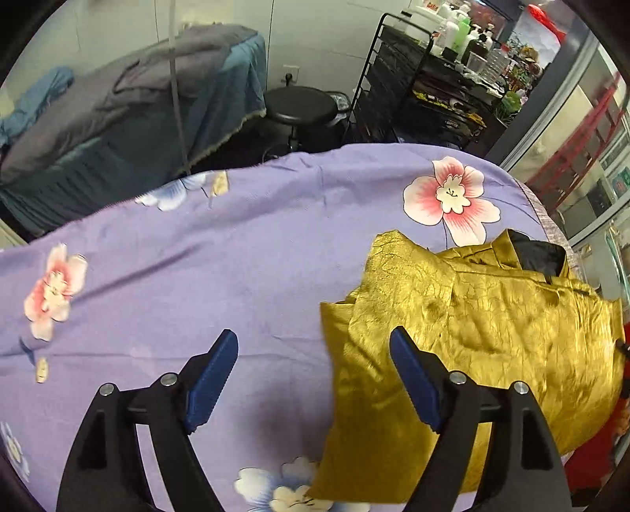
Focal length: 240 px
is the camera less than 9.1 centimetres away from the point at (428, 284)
no
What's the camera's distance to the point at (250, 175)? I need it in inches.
11.5 inches
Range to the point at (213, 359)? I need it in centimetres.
8.5 centimetres
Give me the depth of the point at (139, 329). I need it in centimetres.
21.4 centimetres
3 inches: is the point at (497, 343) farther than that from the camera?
yes
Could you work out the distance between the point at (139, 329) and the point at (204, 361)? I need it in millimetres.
205 millimetres
